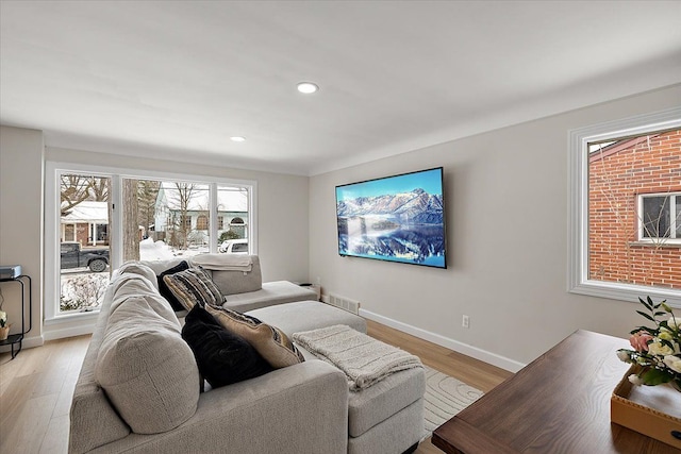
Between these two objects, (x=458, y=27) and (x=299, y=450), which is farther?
(x=458, y=27)

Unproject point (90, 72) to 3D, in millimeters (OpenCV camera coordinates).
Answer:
(-1611, -996, 1973)

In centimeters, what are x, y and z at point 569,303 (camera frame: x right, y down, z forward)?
(178, 60, 238)

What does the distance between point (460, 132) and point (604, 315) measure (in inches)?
76.3

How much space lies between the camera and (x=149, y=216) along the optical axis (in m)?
4.05

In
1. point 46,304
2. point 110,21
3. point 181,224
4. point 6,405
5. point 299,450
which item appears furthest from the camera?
point 181,224

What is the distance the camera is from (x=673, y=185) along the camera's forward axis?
204cm

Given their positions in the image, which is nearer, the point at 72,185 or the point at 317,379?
the point at 317,379

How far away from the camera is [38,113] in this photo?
8.76 ft

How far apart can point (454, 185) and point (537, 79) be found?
1.22m

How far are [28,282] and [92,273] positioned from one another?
610 millimetres

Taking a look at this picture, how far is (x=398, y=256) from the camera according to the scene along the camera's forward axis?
3637mm

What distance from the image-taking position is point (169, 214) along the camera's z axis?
166 inches

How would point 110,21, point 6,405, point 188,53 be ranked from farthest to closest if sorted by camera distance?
point 6,405 → point 188,53 → point 110,21

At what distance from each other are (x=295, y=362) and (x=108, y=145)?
3.71 metres

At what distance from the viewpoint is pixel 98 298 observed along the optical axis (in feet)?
12.5

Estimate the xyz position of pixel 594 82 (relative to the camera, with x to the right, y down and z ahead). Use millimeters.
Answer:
(1763, -1005, 2123)

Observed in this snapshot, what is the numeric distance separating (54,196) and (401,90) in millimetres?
3900

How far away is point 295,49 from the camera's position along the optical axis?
5.68 feet

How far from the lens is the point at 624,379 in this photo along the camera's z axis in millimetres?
1022

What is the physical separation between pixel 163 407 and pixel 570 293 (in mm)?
2732

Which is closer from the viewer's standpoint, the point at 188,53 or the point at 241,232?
the point at 188,53

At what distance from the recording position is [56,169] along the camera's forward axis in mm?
3443
